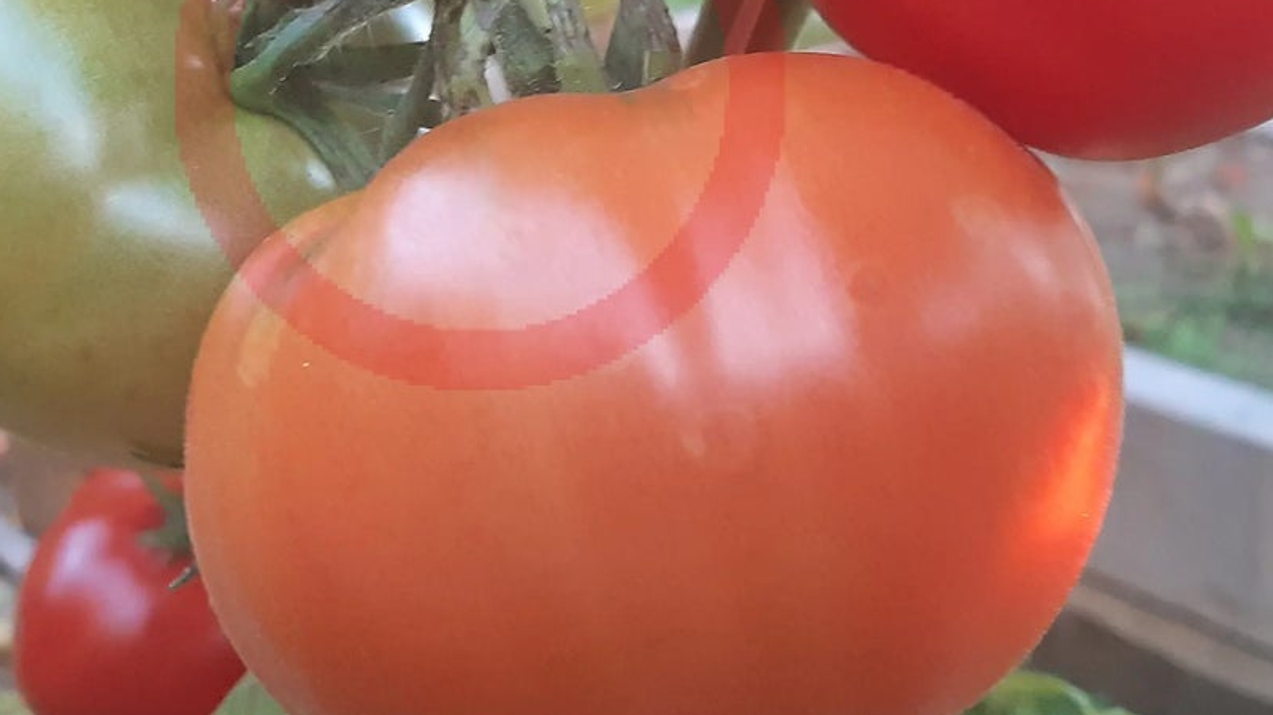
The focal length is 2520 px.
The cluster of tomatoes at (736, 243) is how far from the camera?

22.9 centimeters

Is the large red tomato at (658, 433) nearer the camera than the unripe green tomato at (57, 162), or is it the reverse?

The large red tomato

